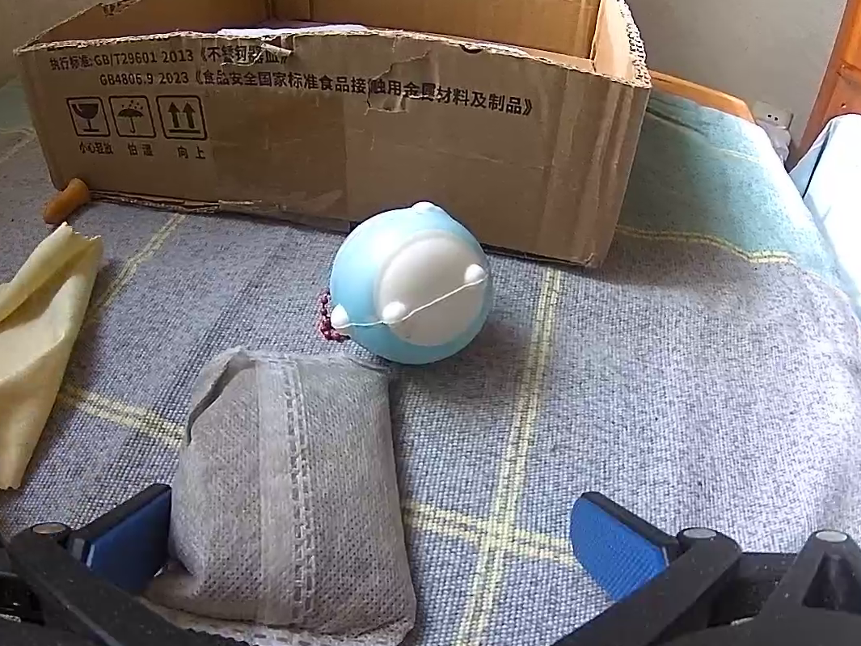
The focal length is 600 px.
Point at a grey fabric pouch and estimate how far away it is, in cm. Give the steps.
Location: (290, 489)
Edges: (175, 471), (402, 522)
Size in the image = √((402 - 175)² + (522 - 471)²) = 233 px
Actual size ≈ 5.7 cm
Depth = focal length × actual size / size in the image = 600 × 5.7 / 233 = 14.7 cm
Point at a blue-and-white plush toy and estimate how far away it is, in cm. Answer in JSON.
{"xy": [411, 287], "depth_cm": 15.7}
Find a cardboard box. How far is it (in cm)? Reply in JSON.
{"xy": [335, 125], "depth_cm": 19.6}
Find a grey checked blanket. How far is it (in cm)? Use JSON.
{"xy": [682, 368], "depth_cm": 18.6}
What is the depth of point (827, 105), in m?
0.78
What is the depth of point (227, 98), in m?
0.20
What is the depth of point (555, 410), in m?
0.18
